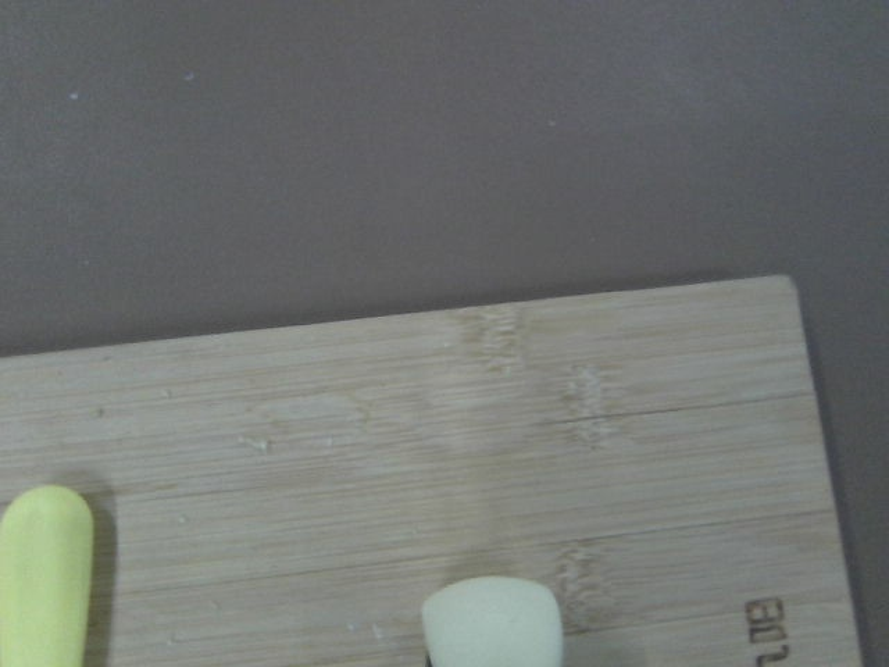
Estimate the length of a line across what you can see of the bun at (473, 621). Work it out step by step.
Actual size ≈ 3.2 cm
Edge pixels: (422, 621), (561, 621)
Apparent size = 561 - 422 = 139 px
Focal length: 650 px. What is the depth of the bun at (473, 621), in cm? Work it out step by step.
Distance = focal length * actual size / apparent size = 650 * 3.2 / 139 = 15.0 cm
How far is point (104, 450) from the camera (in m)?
0.170
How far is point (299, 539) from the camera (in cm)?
16.8
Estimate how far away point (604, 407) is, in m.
0.174
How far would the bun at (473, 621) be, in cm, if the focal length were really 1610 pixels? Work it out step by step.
Distance = focal length * actual size / apparent size = 1610 * 3.2 / 139 = 37.1 cm
